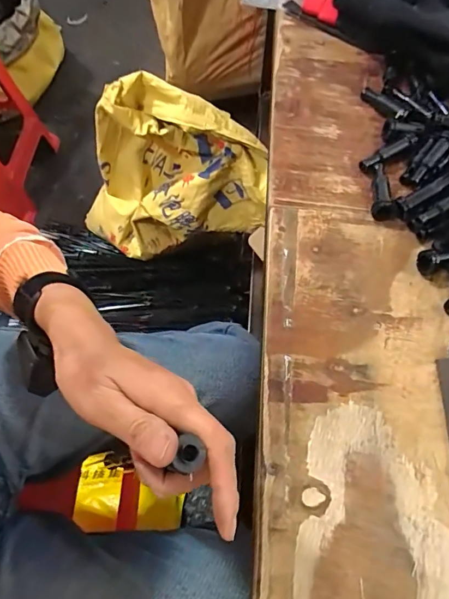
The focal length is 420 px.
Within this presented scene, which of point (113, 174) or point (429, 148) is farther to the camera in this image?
point (113, 174)

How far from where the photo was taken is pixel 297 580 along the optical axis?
0.300m

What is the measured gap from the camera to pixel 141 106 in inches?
34.99

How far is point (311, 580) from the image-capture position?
300mm

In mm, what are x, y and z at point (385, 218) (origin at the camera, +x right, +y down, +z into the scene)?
(170, -86, 442)

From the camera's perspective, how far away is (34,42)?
144.2 cm

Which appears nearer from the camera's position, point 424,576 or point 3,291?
point 424,576

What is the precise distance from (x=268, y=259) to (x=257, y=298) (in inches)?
25.60

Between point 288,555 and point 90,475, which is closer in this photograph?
point 288,555

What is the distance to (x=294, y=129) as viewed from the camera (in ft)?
1.626

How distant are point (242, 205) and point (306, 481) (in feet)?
2.353

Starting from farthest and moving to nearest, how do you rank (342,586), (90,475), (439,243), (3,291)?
1. (90,475)
2. (439,243)
3. (3,291)
4. (342,586)

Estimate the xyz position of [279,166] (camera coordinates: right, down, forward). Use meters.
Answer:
(0.061, -0.147, 0.467)

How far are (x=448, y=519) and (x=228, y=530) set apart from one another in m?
0.208

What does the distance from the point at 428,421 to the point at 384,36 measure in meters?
0.473

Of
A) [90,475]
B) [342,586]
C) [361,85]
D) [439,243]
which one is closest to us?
[342,586]

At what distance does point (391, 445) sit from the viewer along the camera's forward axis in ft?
1.128

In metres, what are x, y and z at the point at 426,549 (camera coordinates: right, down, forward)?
(0.152, 0.188, 0.311)

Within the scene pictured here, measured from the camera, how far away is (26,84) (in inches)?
58.44

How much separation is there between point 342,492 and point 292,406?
76mm

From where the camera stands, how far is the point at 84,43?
69.51 inches

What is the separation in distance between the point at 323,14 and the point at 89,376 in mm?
574

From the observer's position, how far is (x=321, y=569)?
0.996 feet
